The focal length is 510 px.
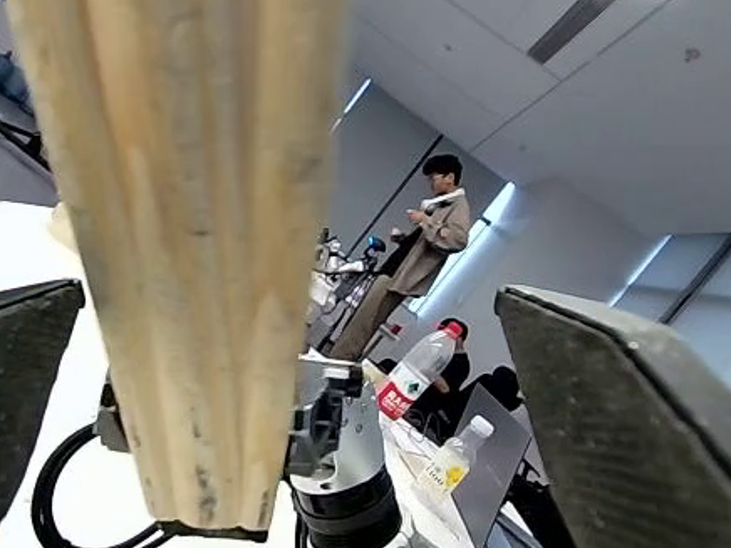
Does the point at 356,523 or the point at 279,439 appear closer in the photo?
the point at 279,439

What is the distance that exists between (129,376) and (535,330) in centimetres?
7.9

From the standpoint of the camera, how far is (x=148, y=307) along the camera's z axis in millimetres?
90

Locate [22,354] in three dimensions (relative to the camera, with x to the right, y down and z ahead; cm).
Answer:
(-5.3, 1.3, 7.3)

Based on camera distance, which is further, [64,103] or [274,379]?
[274,379]

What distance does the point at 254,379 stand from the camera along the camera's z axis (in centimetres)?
10.3

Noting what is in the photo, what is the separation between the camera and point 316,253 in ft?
0.288

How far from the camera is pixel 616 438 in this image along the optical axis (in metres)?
0.068

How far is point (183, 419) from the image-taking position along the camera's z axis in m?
0.109

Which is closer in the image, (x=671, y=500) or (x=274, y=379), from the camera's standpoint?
(x=671, y=500)

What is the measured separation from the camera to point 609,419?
0.227 ft

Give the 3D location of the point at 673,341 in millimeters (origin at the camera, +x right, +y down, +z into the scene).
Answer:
(40, 9, 73)

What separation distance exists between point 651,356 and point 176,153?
69 mm

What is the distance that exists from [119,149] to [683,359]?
81 mm

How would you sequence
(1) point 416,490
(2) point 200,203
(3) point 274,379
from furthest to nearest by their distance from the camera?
(1) point 416,490 → (3) point 274,379 → (2) point 200,203

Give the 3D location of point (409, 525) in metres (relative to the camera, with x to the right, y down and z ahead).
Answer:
(0.029, 0.167, 0.345)

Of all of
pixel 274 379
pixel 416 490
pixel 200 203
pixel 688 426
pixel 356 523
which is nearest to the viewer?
pixel 688 426

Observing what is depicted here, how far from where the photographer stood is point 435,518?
93.2 centimetres

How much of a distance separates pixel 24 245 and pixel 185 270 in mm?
802

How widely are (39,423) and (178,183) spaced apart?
47 mm

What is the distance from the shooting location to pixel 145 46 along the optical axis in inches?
2.44

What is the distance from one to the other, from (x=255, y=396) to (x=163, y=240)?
42 millimetres

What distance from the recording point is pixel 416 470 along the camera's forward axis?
1129 millimetres
